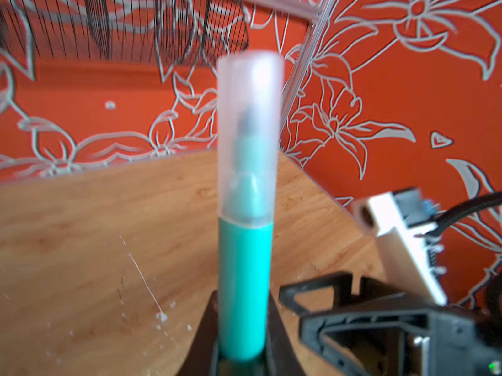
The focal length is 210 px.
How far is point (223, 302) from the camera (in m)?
0.063
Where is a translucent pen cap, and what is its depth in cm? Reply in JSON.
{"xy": [251, 72], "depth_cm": 4.8}
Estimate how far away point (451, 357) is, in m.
0.127
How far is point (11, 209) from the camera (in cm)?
39.2
